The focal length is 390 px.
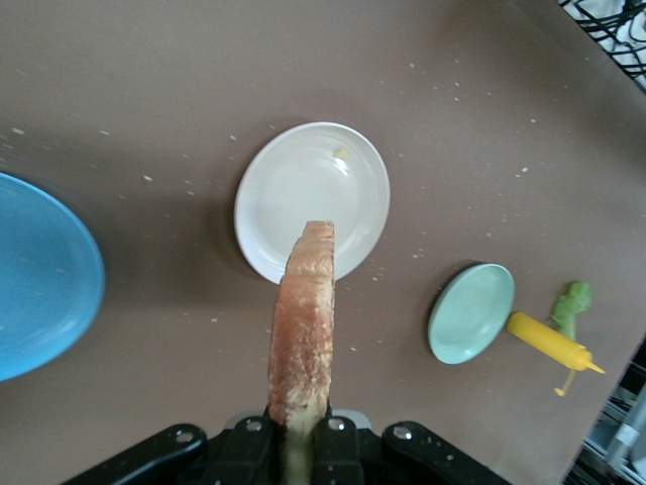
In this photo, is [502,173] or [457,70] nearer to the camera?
[457,70]

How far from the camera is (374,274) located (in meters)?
0.574

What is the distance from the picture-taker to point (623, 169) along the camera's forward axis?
821 mm

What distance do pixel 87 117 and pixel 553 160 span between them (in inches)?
27.77

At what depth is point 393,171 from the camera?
0.521 metres

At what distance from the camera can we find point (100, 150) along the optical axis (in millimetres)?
350

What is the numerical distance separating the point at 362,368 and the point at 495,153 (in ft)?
1.313

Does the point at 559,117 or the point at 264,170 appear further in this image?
the point at 559,117

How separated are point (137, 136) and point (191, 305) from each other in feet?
0.631

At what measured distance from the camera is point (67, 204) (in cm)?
35.2

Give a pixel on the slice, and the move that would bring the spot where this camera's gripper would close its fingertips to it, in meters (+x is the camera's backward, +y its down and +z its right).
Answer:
(301, 338), offset (0.046, -0.034, 0.003)

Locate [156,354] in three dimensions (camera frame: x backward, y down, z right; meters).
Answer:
(-0.450, 0.124, -0.196)

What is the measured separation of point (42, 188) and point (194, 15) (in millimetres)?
203

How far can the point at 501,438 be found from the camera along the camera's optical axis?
39.92 inches

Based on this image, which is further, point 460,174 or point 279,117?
point 460,174

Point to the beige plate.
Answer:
(355, 167)

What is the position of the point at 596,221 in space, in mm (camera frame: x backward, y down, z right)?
(-843, -54, 586)

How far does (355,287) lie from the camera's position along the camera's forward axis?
22.19 inches

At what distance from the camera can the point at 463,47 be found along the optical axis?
1.658ft
